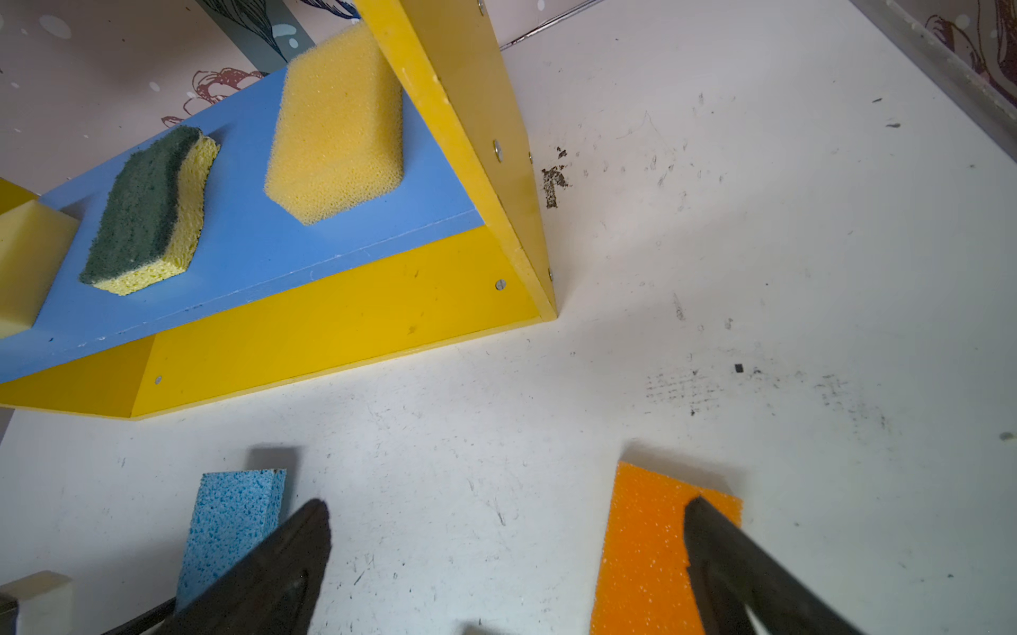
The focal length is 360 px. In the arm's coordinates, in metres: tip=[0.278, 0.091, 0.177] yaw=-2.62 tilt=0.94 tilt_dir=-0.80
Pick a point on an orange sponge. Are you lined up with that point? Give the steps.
Orange sponge: pixel (644, 600)
Spot straight below the gripper: (587, 503)
Gap right in the picture ~ 0.030 m
Gap up in the picture ~ -0.045 m
Picture right, in the arm's axes = (cos(yaw), sin(yaw)) = (cos(-2.62), sin(-2.62)) = (-0.867, -0.498)
Picture up, in the arm's axes = (-sin(yaw), cos(yaw)) = (0.498, -0.867)
Move = gap right * picture right + gap up * picture up = 0.030 * (-0.867, -0.498) + (-0.045) * (0.498, -0.867) = (-0.048, 0.024) m
Target = tip + move = (0.278, 0.091) + (-0.048, 0.024) = (0.230, 0.115) m
Length of the move = sqrt((-0.048)**2 + 0.024**2) = 0.054 m
Lined up (within 0.02 m)? 0.054 >= 0.02, so no
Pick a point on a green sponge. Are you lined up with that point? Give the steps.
Green sponge: pixel (153, 217)
Spot straight below the gripper: (587, 503)
Gap right in the picture ~ -0.239 m
Gap up in the picture ~ 0.150 m
Picture right, in the arm's axes = (cos(yaw), sin(yaw)) = (cos(-2.62), sin(-2.62)) = (-0.867, -0.498)
Picture up, in the arm's axes = (-sin(yaw), cos(yaw)) = (0.498, -0.867)
Move = gap right * picture right + gap up * picture up = -0.239 * (-0.867, -0.498) + 0.150 * (0.498, -0.867) = (0.282, -0.011) m
Target = tip + move = (0.278, 0.091) + (0.282, -0.011) = (0.560, 0.080) m
Length of the move = sqrt(0.282**2 + (-0.011)**2) = 0.282 m
Lined up (within 0.02 m)? 0.282 >= 0.02, so no
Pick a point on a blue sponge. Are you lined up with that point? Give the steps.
Blue sponge: pixel (238, 504)
Spot straight below the gripper: (587, 503)
Gap right in the picture ~ -0.281 m
Gap up in the picture ~ -0.006 m
Picture right, in the arm's axes = (cos(yaw), sin(yaw)) = (cos(-2.62), sin(-2.62)) = (-0.867, -0.498)
Picture up, in the arm's axes = (-sin(yaw), cos(yaw)) = (0.498, -0.867)
Move = gap right * picture right + gap up * picture up = -0.281 * (-0.867, -0.498) + (-0.006) * (0.498, -0.867) = (0.241, 0.145) m
Target = tip + move = (0.278, 0.091) + (0.241, 0.145) = (0.519, 0.236) m
Length of the move = sqrt(0.241**2 + 0.145**2) = 0.281 m
Lined up (within 0.02 m)? 0.281 >= 0.02, so no
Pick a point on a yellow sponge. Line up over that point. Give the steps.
Yellow sponge: pixel (337, 146)
Spot straight below the gripper: (587, 503)
Gap right in the picture ~ -0.091 m
Gap up in the picture ~ 0.151 m
Picture right, in the arm's axes = (cos(yaw), sin(yaw)) = (cos(-2.62), sin(-2.62)) = (-0.867, -0.498)
Picture up, in the arm's axes = (-sin(yaw), cos(yaw)) = (0.498, -0.867)
Move = gap right * picture right + gap up * picture up = -0.091 * (-0.867, -0.498) + 0.151 * (0.498, -0.867) = (0.154, -0.086) m
Target = tip + move = (0.278, 0.091) + (0.154, -0.086) = (0.432, 0.005) m
Length of the move = sqrt(0.154**2 + (-0.086)**2) = 0.176 m
Already lined up (within 0.02 m)? 0.176 >= 0.02, so no
